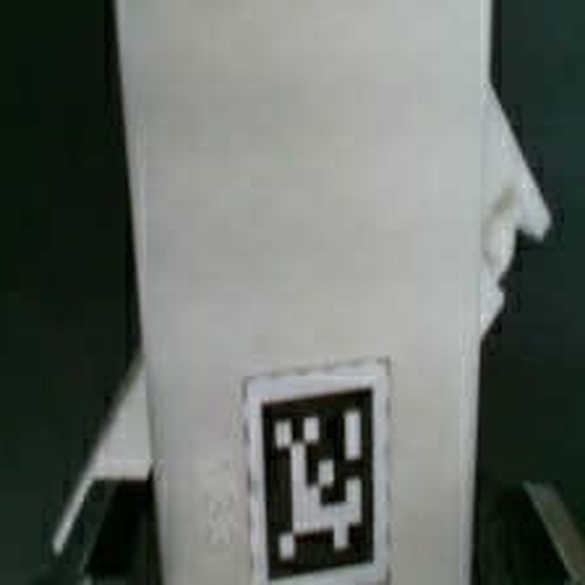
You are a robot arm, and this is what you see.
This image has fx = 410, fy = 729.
Guess how far the spot at x=9, y=152 is from the lens. I need it in inches. Round it. -> It's about 9 in away.
Distance between the spot at x=552, y=50 and the spot at x=500, y=460 please
I need it in inches. Round it. -> My estimate is 5 in.
Depth reading at the spot at x=500, y=460 in inches? Round it. -> Maybe 10 in.
